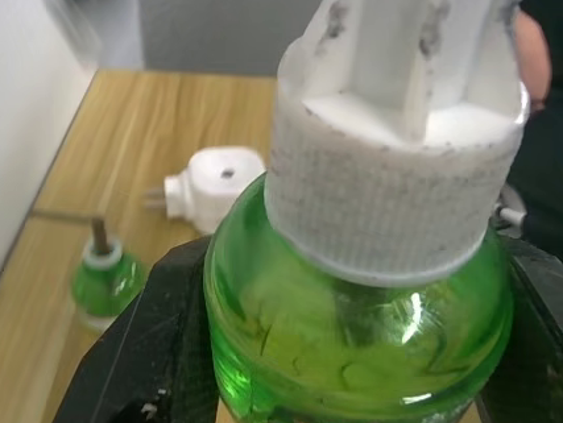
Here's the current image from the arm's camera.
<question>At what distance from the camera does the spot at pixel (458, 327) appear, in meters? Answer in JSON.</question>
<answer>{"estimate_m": 0.06}</answer>
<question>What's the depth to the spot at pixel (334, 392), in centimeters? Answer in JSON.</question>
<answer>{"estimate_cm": 6}</answer>
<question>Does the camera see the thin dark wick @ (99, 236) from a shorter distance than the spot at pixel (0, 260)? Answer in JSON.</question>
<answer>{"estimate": true}</answer>
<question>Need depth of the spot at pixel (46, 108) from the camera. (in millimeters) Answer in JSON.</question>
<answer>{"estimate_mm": 411}</answer>
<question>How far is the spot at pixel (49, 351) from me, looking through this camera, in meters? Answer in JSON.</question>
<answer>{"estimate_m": 0.30}</answer>
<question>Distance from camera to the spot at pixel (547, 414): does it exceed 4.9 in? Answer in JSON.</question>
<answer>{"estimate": false}</answer>
